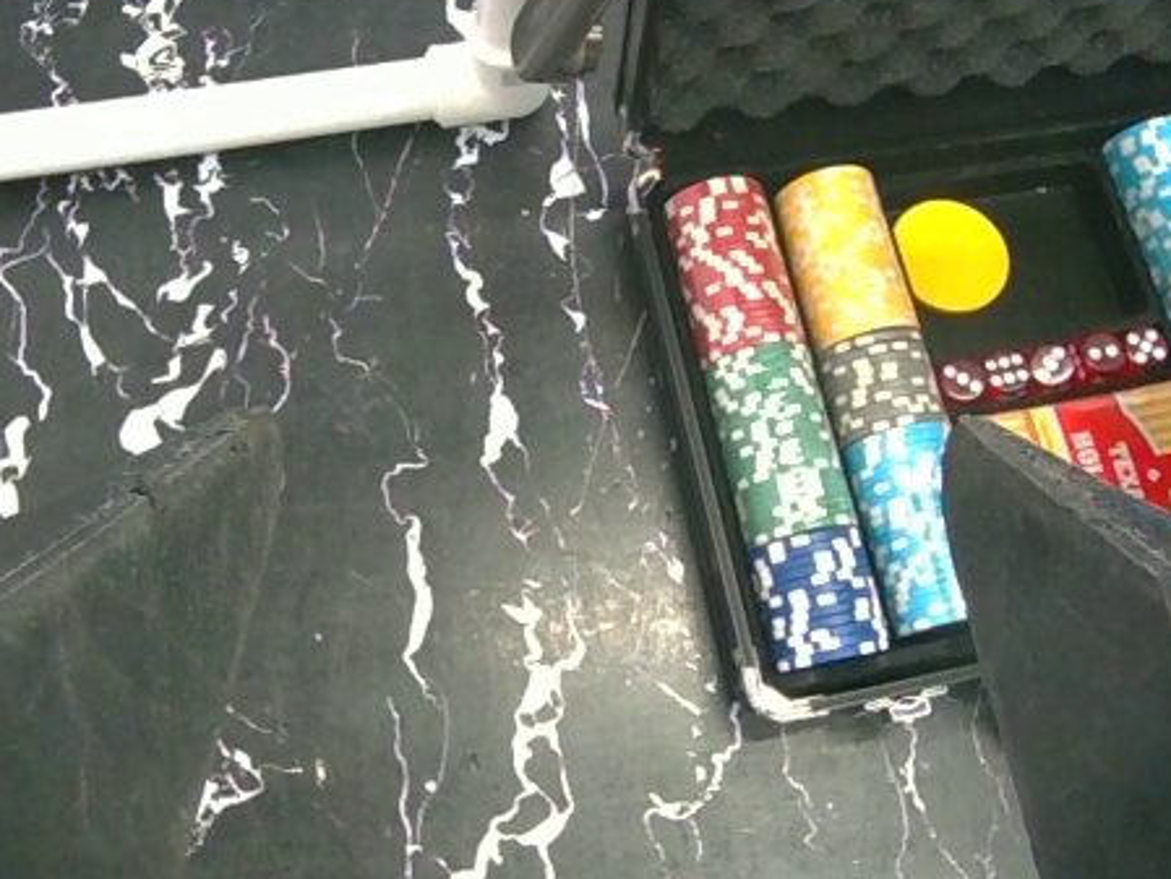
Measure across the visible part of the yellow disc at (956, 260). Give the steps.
True span: about 4.8 cm
Endpoints: (937, 203), (973, 312)
Apparent span = sqrt((973 - 937)^2 + (312 - 203)^2) = 115 px
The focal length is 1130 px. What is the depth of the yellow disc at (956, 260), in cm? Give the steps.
Depth = focal length * true span / apparent span = 1130 * 4.8 / 115 = 47.2 cm
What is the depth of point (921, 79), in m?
0.440
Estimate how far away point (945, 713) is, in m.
0.400
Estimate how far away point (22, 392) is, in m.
0.415
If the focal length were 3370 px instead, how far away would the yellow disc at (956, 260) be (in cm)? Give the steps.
Depth = focal length * true span / apparent span = 3370 * 4.8 / 115 = 140.7 cm
